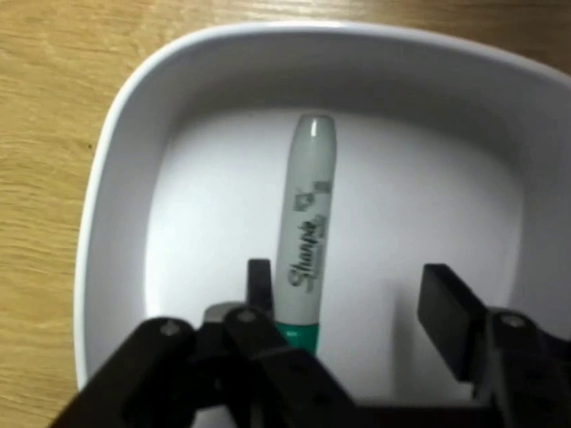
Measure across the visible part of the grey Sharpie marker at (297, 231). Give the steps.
Actual size ≈ 1.9 cm
Edge pixels: (280, 230), (327, 235)
Apparent size = √((327 − 280)² + (235 − 230)²) = 47 px
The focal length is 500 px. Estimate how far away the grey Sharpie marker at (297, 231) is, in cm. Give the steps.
Depth = focal length × actual size ÷ apparent size = 500 × 1.9 ÷ 47 = 20.2 cm
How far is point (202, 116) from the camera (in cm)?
20.7
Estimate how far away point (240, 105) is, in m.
0.206
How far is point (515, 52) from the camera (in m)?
0.203
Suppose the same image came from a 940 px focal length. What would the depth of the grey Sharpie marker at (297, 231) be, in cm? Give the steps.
Depth = focal length × actual size ÷ apparent size = 940 × 1.9 ÷ 47 = 38.0 cm
